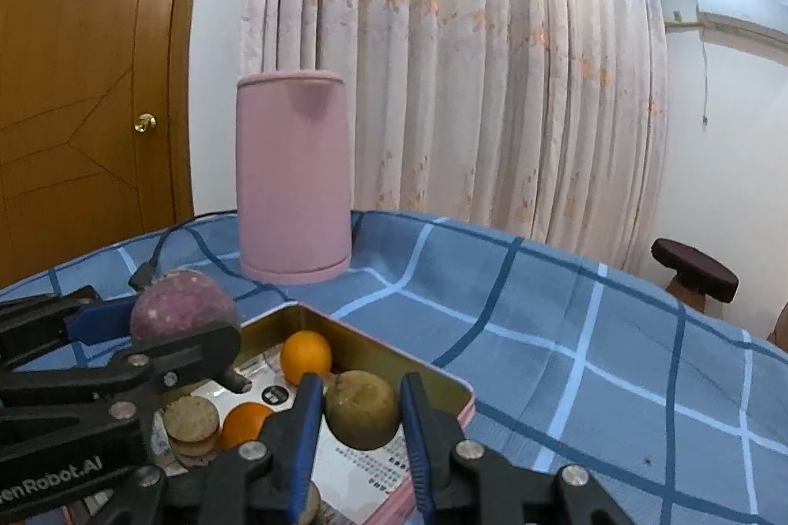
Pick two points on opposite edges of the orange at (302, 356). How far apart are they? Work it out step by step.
Actual size ≈ 3.4 cm
Opposite edges: (280, 363), (329, 348)
Size in pixels = √((329 - 280)² + (363 - 348)²) = 51 px
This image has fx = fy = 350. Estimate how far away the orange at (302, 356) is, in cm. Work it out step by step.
Depth = focal length × actual size / size in pixels = 350 × 3.4 / 51 = 23.3 cm
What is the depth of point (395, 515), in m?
0.12
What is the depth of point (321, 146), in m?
0.33
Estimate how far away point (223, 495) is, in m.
0.06
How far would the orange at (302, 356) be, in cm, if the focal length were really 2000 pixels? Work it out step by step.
Depth = focal length × actual size / size in pixels = 2000 × 3.4 / 51 = 133.3 cm
